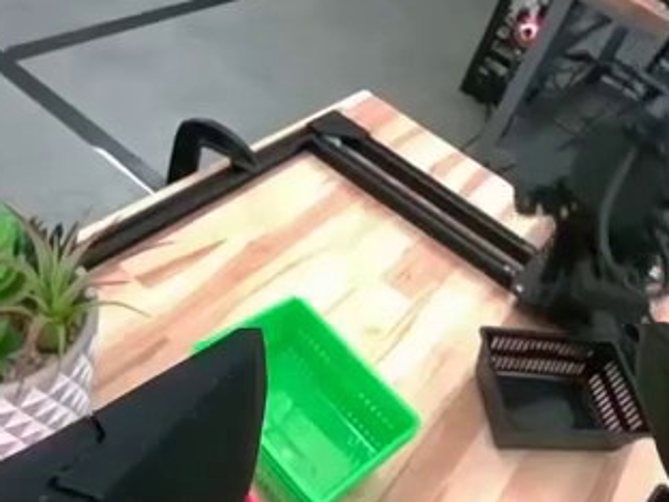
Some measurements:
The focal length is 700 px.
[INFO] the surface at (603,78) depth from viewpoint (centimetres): 315.0
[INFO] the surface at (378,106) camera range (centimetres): 99.5
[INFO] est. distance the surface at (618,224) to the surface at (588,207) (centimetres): 3.2
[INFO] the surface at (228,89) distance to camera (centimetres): 253.9
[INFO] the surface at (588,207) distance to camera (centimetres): 51.4
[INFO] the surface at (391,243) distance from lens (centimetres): 79.4
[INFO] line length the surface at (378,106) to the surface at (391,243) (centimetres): 28.3
